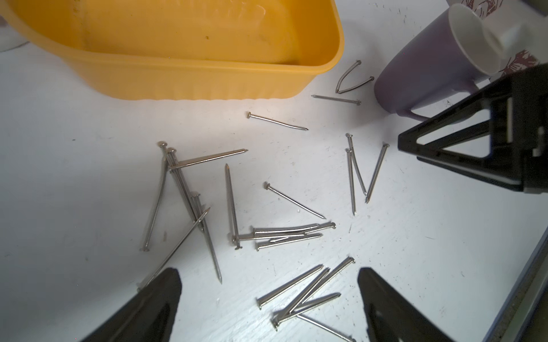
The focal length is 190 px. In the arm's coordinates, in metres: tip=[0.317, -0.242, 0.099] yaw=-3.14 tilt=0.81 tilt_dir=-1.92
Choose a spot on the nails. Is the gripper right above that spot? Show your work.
Nails: pixel (284, 236)
Where the gripper would land: (238, 253)
Error right in the image: about 0.043 m
Error up in the image: about 0.013 m
Image right, in the arm's axes = (cos(yaw), sin(yaw)) = (cos(-3.14), sin(-3.14)) = (-1.000, -0.002)
Image up, in the arm's axes = (-sin(yaw), cos(yaw)) = (0.002, -1.000)
Move = error right * image right + error up * image up = 0.043 * (-1.000, -0.002) + 0.013 * (0.002, -1.000) = (-0.043, -0.013) m
Target = tip + move = (0.317, -0.242) + (-0.043, -0.013) = (0.274, -0.255) m
Length of the move = sqrt((-0.043)^2 + (-0.013)^2) = 0.045 m
Lined up (within 0.02 m)? 0.045 >= 0.02, so no
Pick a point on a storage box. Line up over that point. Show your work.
Storage box: pixel (192, 77)
Where the gripper would land: (238, 253)
Error right in the image: about -0.051 m
Error up in the image: about 0.126 m
Image right, in the arm's axes = (cos(yaw), sin(yaw)) = (cos(-3.14), sin(-3.14)) = (-1.000, -0.002)
Image up, in the arm's axes = (-sin(yaw), cos(yaw)) = (0.002, -1.000)
Move = error right * image right + error up * image up = -0.051 * (-1.000, -0.002) + 0.126 * (0.002, -1.000) = (0.051, -0.126) m
Target = tip + move = (0.317, -0.242) + (0.051, -0.126) = (0.368, -0.368) m
Length of the move = sqrt(0.051^2 + (-0.126)^2) = 0.136 m
Lined up to begin with (within 0.02 m)? 0.136 >= 0.02, so no
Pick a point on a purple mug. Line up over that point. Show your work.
Purple mug: pixel (421, 71)
Where the gripper would land: (238, 253)
Error right in the image: about 0.187 m
Error up in the image: about 0.182 m
Image right, in the arm's axes = (cos(yaw), sin(yaw)) = (cos(-3.14), sin(-3.14)) = (-1.000, -0.002)
Image up, in the arm's axes = (-sin(yaw), cos(yaw)) = (0.002, -1.000)
Move = error right * image right + error up * image up = 0.187 * (-1.000, -0.002) + 0.182 * (0.002, -1.000) = (-0.187, -0.182) m
Target = tip + move = (0.317, -0.242) + (-0.187, -0.182) = (0.130, -0.424) m
Length of the move = sqrt((-0.187)^2 + (-0.182)^2) = 0.261 m
Lined up to begin with (within 0.02 m)? 0.261 >= 0.02, so no
